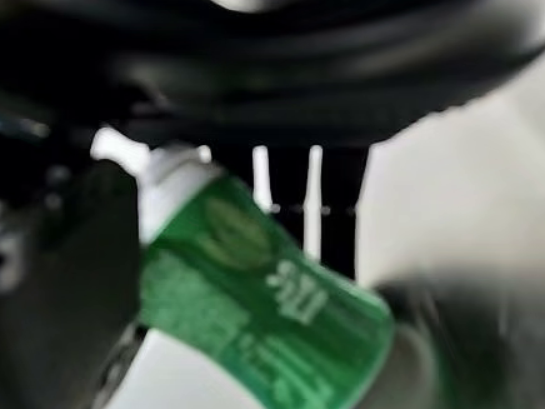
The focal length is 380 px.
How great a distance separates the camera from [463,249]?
0.174m

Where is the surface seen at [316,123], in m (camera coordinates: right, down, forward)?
(0.008, -0.015, 0.072)

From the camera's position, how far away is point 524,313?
0.529 ft

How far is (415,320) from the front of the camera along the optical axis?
0.173 meters

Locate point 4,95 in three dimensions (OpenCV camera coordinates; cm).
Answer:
(-4.4, -1.8, 6.3)

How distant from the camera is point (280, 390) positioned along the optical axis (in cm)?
9.3

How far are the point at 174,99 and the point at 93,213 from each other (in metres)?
0.025

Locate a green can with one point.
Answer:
(260, 313)

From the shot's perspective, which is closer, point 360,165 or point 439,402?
point 360,165

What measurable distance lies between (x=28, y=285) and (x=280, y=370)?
0.060 meters

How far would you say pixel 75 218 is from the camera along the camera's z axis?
0.215ft

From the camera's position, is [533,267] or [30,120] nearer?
[30,120]

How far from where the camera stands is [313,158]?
0.115m

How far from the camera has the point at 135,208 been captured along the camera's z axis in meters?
0.079

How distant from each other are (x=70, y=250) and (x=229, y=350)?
4.7 centimetres

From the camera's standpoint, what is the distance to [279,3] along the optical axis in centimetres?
5.1

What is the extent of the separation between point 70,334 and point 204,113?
0.050m

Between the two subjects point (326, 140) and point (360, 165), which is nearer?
point (326, 140)
